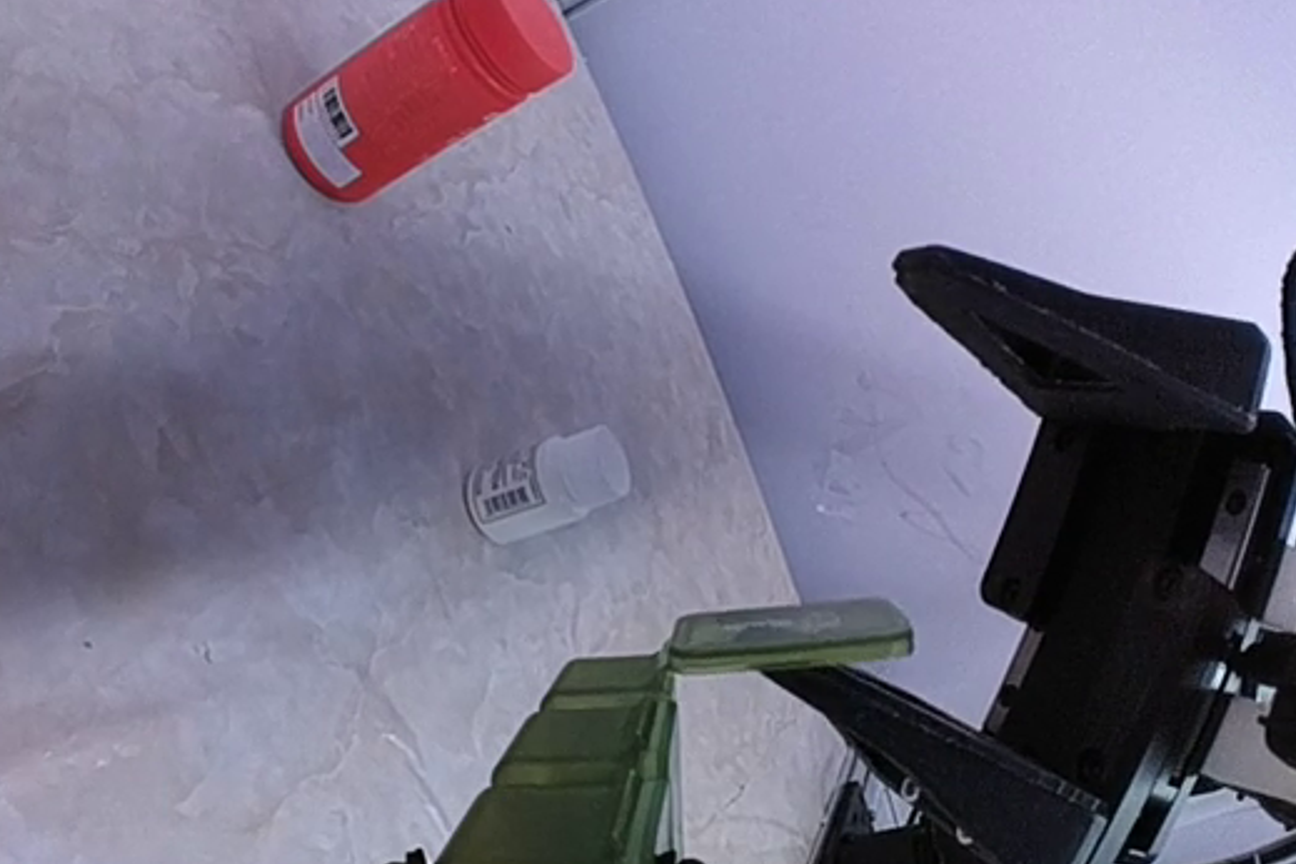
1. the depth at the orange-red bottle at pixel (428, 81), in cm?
29.3 cm
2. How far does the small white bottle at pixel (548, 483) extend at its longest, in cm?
6.4 cm
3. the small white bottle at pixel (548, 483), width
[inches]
1.3 in
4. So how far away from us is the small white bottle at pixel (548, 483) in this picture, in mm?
332 mm
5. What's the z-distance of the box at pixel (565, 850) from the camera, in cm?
8.2 cm
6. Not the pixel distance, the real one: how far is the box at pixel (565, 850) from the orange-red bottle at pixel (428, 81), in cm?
27.7 cm
